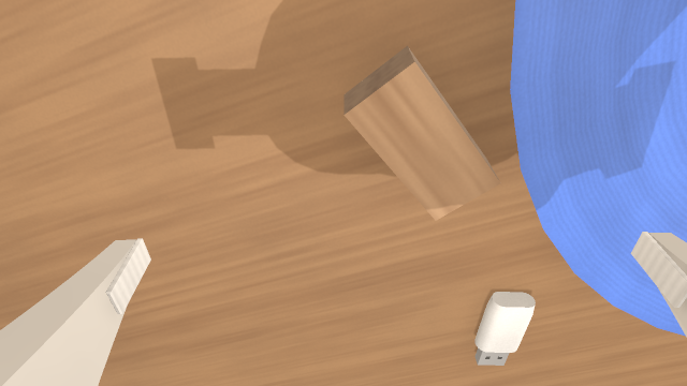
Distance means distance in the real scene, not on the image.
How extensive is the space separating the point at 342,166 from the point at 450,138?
1.45 inches

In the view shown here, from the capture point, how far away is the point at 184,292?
0.547ft

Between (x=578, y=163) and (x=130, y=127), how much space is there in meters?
0.129

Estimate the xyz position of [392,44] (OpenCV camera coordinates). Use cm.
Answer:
(1.3, -4.0, 11.2)

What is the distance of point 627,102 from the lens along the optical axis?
0.109 metres

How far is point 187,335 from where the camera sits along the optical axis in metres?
0.182

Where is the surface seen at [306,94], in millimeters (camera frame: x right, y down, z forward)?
(-11, -28, 120)

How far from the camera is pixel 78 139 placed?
12.8 cm

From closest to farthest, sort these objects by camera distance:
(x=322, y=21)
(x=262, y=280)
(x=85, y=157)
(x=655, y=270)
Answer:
(x=655, y=270) → (x=322, y=21) → (x=85, y=157) → (x=262, y=280)

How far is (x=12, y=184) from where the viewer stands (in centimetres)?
13.8

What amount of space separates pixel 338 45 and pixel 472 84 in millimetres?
40

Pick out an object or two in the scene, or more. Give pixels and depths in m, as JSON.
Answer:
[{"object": "block", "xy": [419, 135], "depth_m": 0.111}, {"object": "USB stick", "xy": [502, 326], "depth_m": 0.165}]

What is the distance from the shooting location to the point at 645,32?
10.1 centimetres

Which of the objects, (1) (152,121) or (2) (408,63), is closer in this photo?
(2) (408,63)

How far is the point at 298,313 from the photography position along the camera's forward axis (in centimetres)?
17.4

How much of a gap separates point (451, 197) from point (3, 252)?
164mm

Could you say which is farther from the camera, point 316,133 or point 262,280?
point 262,280

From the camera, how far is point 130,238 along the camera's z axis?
15.1 cm
